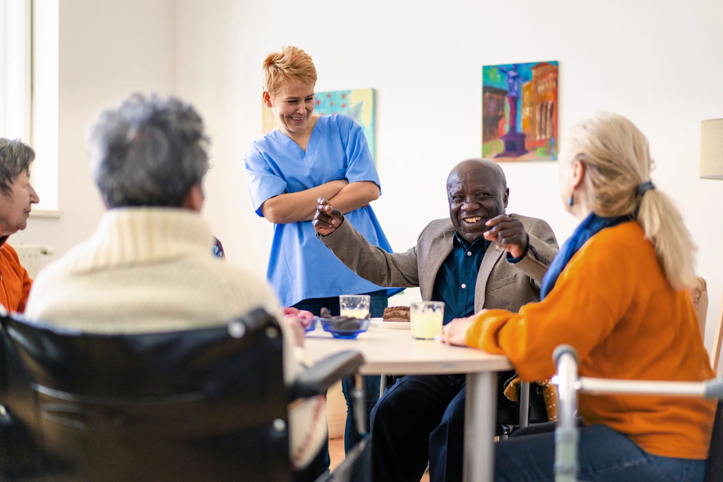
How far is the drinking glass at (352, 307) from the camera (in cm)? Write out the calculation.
Opposite edges: (339, 305), (369, 305)
True size ≈ 8.0 cm
Apparent size = 369 - 339 = 30 px
Focal length ≈ 690 px
Depth = focal length × true size / apparent size = 690 × 8.0 / 30 = 184.0 cm
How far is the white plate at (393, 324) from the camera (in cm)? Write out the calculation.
Opposite edges: (370, 321), (410, 326)
True size ≈ 11.2 cm
Apparent size = √((410 - 370)² + (326 - 321)²) = 40 px
Depth = focal length × true size / apparent size = 690 × 11.2 / 40 = 193.2 cm
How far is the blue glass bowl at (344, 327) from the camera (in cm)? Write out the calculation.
Opposite edges: (320, 321), (370, 323)
True size ≈ 11.9 cm
Apparent size = √((370 - 320)² + (323 - 321)²) = 50 px
Depth = focal length × true size / apparent size = 690 × 11.9 / 50 = 164.2 cm
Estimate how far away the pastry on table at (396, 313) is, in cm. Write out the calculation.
Opposite edges: (383, 314), (409, 314)
True size ≈ 7.6 cm
Apparent size = 409 - 383 = 26 px
Depth = focal length × true size / apparent size = 690 × 7.6 / 26 = 201.7 cm
